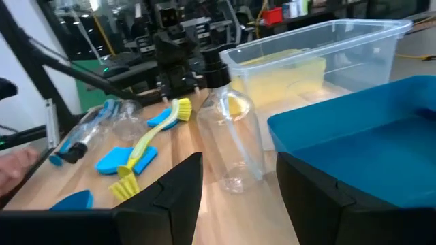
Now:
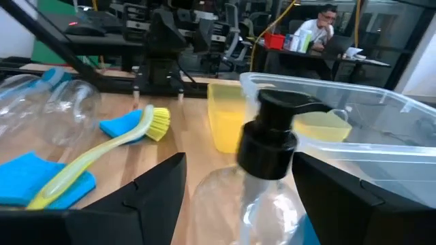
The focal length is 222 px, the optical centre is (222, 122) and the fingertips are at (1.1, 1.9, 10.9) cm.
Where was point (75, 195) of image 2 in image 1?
[148, 158]
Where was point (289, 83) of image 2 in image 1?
[262, 43]
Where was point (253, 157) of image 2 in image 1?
[211, 79]
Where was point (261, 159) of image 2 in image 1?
[214, 78]
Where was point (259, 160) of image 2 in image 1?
[214, 79]
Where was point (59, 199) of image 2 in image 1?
[140, 160]
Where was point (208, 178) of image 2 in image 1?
[202, 105]
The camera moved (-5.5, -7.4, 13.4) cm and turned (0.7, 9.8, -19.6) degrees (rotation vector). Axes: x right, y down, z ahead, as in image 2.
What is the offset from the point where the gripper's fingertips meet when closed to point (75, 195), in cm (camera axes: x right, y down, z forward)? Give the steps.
Match in image 1: (148, 158)
Lens distortion: small
Corrected for the turn = (148, 158) rotated by (-0.7, -9.8, 19.6) degrees = (94, 128)
Disparity in y = 128 − 195 = -67 px
Pixels from centre = 128 − 122 = 6 px
Depth = (focal length × move down − pixels from centre × move ahead) ÷ disparity = (222 × (-7.4) − 6 × 13.4) ÷ (-67) = (-1642.8 − 80.4) ÷ (-67) = -1723.2 ÷ (-67) = 25.7 cm
Right of the camera ≈ -17.1 cm
Down from the camera ≈ 8.6 cm
From the fingertips = (right, down, depth) − fingertips = (-17.1, 8.6, 25.7) − (1.1, 1.9, 10.9) = (-18.2, 6.7, 14.8) cm
If I closed now, would that point be between the fingertips? no
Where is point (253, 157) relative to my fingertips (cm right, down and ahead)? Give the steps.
Match in image 1: (211, 79)
Lens distortion: small
Corrected for the turn = (211, 79) rotated by (-0.7, -9.8, 19.6) degrees = (188, 73)
Disparity in y = 73 − 157 = -84 px
Pixels from centre = 73 − 122 = -49 px
Depth = (focal length × move down − pixels from centre × move ahead) ÷ disparity = (222 × (-7.4) − (-49) × 13.4) ÷ (-84) = (-1642.8 − (-656.6)) ÷ (-84) = -986.2 ÷ (-84) = 11.7 cm
Right of the camera = (x − centre x) × depth ÷ focal length = (253 − 222) × 11.7 ÷ 222 = 1.6 cm
Down from the camera = (y − centre y) × depth ÷ focal length = (157 − 122) × 11.7 ÷ 222 = 1.8 cm
From the fingertips = (right, down, depth) − fingertips = (1.6, 1.8, 11.7) − (1.1, 1.9, 10.9) = (0.5, -0.1, 0.8) cm
If I closed now, would that point be between the fingertips? maybe
